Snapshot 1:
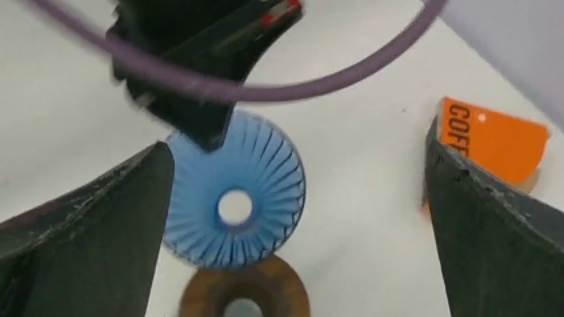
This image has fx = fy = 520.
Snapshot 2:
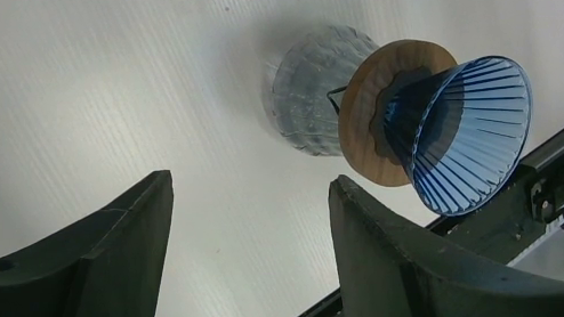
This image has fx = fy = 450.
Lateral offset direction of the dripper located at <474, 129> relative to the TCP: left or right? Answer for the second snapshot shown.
right
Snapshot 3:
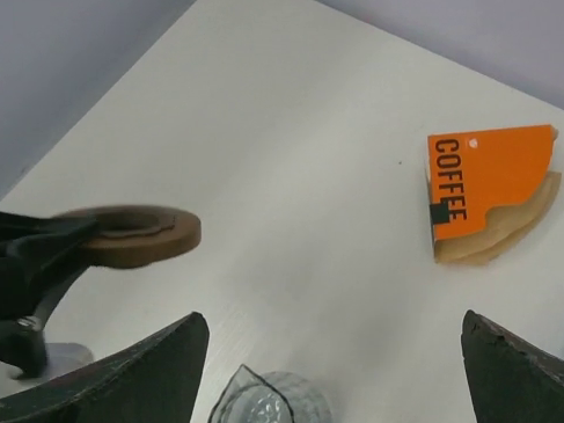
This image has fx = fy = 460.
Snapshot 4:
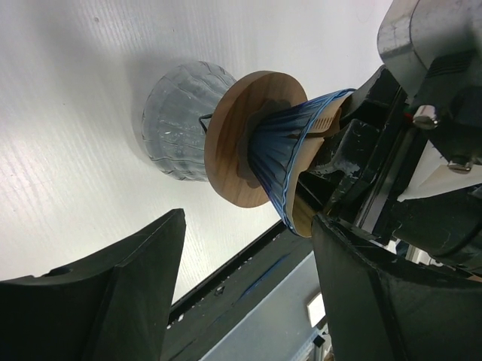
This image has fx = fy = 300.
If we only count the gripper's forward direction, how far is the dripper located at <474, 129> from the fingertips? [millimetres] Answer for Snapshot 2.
I'd say 108 millimeters.
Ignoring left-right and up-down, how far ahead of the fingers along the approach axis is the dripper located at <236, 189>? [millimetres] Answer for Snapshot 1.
89 millimeters in the pointing direction.
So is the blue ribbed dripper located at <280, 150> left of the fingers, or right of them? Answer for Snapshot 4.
The blue ribbed dripper located at <280, 150>? right.
